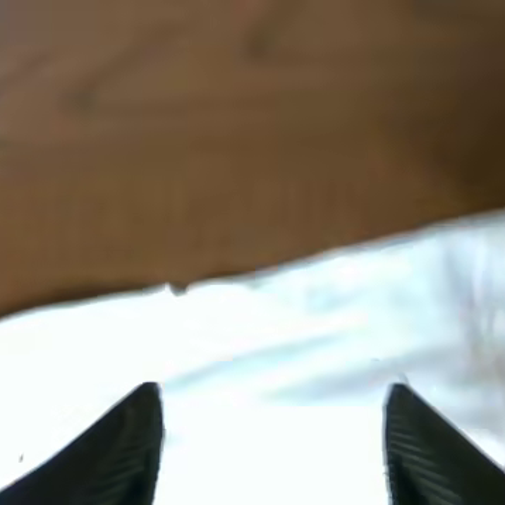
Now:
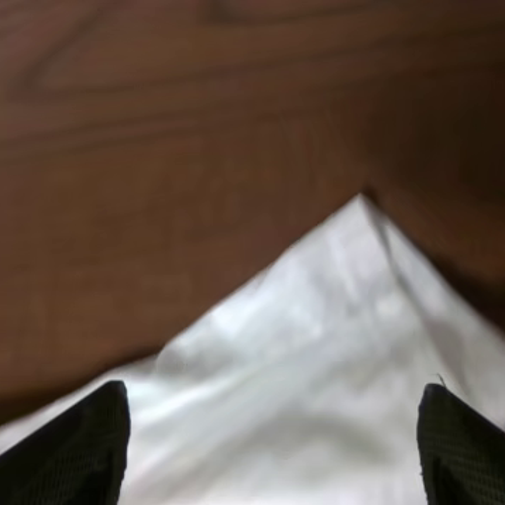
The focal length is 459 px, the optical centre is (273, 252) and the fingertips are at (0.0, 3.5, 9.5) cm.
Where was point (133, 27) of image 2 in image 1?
[182, 52]
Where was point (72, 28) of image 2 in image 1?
[126, 50]
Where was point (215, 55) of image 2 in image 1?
[254, 82]
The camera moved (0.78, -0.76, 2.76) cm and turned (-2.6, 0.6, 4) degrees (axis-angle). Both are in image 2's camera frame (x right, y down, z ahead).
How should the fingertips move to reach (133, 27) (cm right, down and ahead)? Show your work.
In image 1: (182, 52)
Lens distortion: small
With the camera's turn undone = (182, 52) rotated by (2.6, -0.6, -4) degrees = (160, 33)
Shift in x = 160 - 133 = 27 px
Pixels from centre = 160 - 273 = -113 px
Depth = (focal length * move right - pixels from centre * move ahead) / shift = (459 * 0.78 - (-113) * 2.76) / 27 = (358.02 - (-311.88)) / 27 = 669.9 / 27 = 24.8 cm
Right of the camera = (x - centre x) * depth / focal length = (133 - 273) * 24.8 / 459 = -7.6 cm
Down from the camera = (y - centre y) * depth / focal length = (27 - 252) * 24.8 / 459 = -12.2 cm
Offset = (right, down, depth) - fingertips = (-7.6, -12.2, 24.8) - (0.0, 3.5, 9.5) = (-7.6, -15.7, 15.3) cm
Between the fingers? no
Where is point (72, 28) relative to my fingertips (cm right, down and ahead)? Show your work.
In image 1: (126, 50)
Lens distortion: small
With the camera's turn undone = (126, 50) rotated by (2.6, -0.6, -4) degrees = (103, 35)
Shift in x = 103 - 72 = 31 px
Pixels from centre = 103 - 273 = -170 px
Depth = (focal length * move right - pixels from centre * move ahead) / shift = (459 * 0.78 - (-170) * 2.76) / 31 = (358.02 - (-469.2)) / 31 = 827.22 / 31 = 26.7 cm
Right of the camera = (x - centre x) * depth / focal length = (72 - 273) * 26.7 / 459 = -11.7 cm
Down from the camera = (y - centre y) * depth / focal length = (28 - 252) * 26.7 / 459 = -13.0 cm
Offset = (right, down, depth) - fingertips = (-11.7, -13.0, 26.7) - (0.0, 3.5, 9.5) = (-11.7, -16.5, 17.2) cm
Between the fingers? no
